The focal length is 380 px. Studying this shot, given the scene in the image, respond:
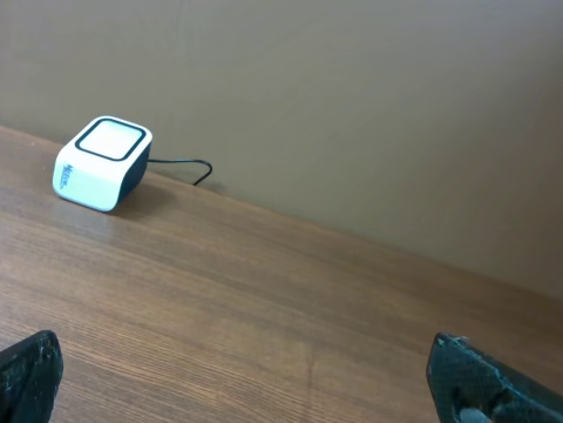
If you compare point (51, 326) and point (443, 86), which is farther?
point (443, 86)

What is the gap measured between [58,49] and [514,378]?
691 millimetres

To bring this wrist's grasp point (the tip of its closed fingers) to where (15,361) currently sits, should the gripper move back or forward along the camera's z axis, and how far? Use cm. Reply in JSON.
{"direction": "back", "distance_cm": 2.3}

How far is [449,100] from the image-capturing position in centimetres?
57.5

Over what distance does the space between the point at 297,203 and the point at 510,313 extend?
35.5 cm

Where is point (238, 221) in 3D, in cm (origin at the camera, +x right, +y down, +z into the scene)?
(-6.5, 1.5, 56.4)

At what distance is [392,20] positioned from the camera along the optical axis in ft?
1.756

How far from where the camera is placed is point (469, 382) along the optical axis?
0.270ft

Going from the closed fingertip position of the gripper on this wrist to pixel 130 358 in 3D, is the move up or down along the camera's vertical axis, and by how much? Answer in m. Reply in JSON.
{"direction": "down", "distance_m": 0.084}

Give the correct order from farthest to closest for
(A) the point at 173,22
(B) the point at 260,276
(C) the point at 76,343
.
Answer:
(A) the point at 173,22 → (B) the point at 260,276 → (C) the point at 76,343

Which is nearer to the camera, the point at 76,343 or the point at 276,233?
the point at 76,343

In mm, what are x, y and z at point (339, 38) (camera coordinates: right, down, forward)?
(81, -245, 546)

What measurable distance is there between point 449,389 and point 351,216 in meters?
0.571

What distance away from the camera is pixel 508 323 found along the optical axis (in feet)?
1.843

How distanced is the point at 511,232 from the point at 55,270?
0.667 meters

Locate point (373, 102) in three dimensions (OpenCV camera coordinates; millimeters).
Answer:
(135, -161, 580)

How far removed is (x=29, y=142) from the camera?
570mm

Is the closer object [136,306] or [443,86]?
[136,306]

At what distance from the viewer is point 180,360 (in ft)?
1.020

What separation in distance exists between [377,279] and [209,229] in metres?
0.244

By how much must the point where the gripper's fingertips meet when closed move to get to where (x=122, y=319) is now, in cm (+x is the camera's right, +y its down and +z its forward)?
(-13.3, 6.2, 23.4)

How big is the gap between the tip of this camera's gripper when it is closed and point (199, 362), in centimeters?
24.8

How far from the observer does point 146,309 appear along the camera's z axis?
1.143ft

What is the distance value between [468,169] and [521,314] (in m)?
0.229

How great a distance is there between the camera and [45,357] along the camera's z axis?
83mm

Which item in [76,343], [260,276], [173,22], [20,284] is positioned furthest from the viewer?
[173,22]

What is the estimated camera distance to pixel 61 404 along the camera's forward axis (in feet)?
0.802
